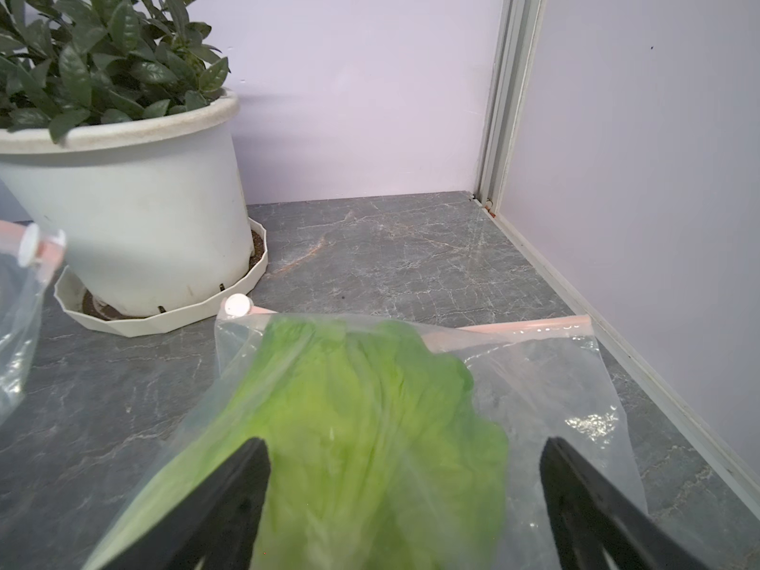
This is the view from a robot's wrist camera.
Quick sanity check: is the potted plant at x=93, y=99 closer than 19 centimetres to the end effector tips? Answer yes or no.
No
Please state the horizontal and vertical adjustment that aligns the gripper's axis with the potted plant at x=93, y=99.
Left 17.6 centimetres, up 9.1 centimetres
